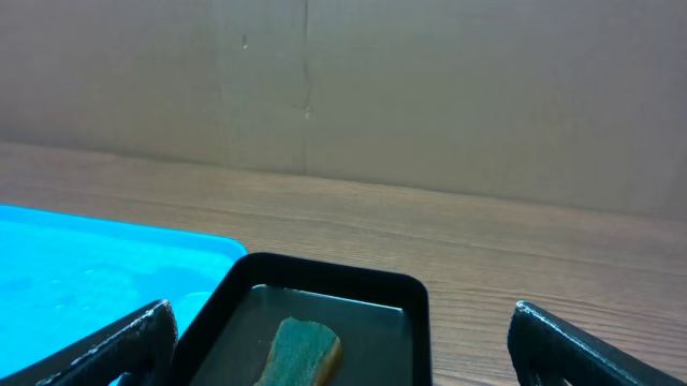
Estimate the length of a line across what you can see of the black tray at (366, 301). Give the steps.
True span ≈ 19.4 cm
Edge pixels: (194, 319), (428, 319)
Span in the image = 428 − 194 = 234 px
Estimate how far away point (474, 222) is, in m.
0.527
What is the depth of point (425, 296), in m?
0.312
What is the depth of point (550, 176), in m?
0.580
